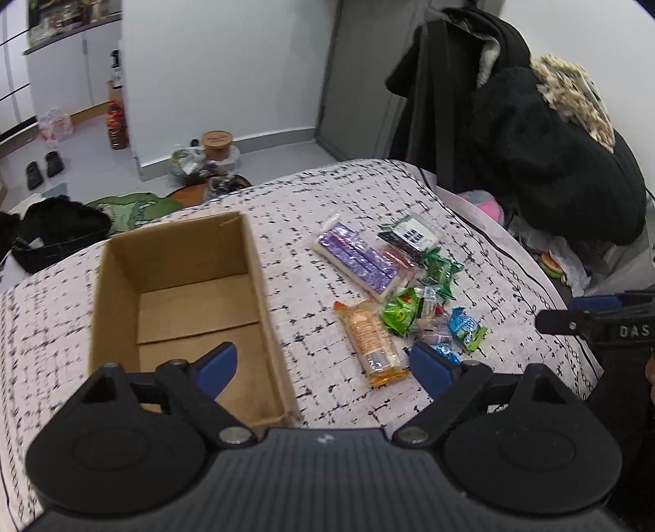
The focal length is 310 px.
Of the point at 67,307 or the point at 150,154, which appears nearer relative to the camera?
the point at 67,307

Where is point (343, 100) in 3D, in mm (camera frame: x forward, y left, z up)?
(1265, -85, 809)

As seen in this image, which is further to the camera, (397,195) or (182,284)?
(397,195)

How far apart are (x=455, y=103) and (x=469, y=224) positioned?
21.1 cm

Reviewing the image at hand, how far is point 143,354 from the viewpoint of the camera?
0.280m

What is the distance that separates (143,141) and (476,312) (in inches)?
53.45

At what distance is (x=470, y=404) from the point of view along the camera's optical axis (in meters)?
0.070

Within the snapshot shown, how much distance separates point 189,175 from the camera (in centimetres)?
110.4

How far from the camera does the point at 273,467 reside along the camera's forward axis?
0.163 feet

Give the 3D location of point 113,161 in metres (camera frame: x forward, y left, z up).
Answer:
(1.215, 1.092, 0.576)

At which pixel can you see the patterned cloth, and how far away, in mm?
(319, 197), 456 mm

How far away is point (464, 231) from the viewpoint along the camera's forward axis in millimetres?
433

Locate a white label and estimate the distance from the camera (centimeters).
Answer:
(412, 235), 37.0 centimeters

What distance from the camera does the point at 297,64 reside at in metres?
1.165

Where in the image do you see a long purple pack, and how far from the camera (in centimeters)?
(360, 258), 36.9 centimeters

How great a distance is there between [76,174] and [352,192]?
1.532m

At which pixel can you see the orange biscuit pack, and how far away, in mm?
[371, 342], 302 mm

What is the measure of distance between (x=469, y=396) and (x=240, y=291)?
0.300 m

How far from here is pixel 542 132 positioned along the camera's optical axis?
0.385 metres

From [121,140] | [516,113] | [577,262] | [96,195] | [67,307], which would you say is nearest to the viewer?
[67,307]

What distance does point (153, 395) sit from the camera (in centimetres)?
8.0

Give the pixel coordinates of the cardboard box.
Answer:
(123, 295)
